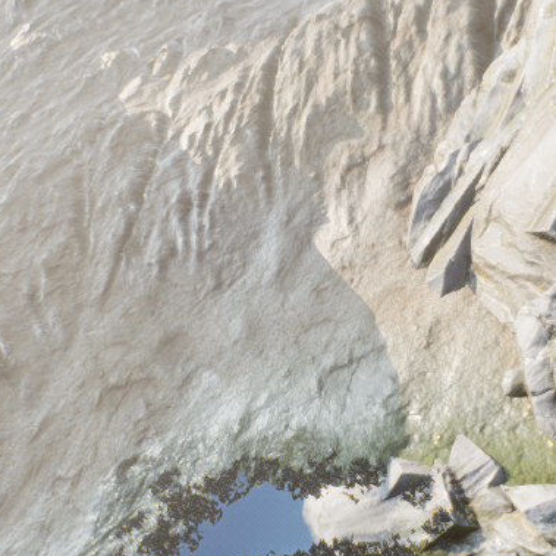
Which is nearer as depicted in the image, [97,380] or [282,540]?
[282,540]

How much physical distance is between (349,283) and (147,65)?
149 feet

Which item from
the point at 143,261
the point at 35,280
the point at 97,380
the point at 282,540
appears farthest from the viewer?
the point at 35,280

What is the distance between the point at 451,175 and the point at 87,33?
71.0m

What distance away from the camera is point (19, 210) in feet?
139

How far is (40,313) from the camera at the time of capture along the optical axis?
3287 cm

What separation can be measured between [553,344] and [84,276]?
3021 centimetres

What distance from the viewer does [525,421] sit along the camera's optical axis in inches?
527

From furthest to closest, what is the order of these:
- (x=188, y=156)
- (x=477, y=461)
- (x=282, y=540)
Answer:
(x=188, y=156) → (x=282, y=540) → (x=477, y=461)

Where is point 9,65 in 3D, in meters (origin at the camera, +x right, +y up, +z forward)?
(-39.62, 31.59, 74.00)

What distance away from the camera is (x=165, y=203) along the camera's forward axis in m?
34.6

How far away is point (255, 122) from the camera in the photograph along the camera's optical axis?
3566 cm

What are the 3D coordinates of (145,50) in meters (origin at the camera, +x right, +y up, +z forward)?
(-15.89, 27.79, 59.72)

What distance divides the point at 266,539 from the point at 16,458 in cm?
1664

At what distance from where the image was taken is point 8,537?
21.9 m

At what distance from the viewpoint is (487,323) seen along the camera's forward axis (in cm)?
1685

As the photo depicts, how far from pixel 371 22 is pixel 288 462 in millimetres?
32002

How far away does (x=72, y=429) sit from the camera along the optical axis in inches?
986

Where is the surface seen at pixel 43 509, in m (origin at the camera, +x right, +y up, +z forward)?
(-10.68, -10.68, 22.06)

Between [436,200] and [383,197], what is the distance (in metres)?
3.76

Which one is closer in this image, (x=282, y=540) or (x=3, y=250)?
(x=282, y=540)

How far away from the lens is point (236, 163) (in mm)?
33476

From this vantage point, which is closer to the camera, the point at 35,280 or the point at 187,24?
the point at 35,280
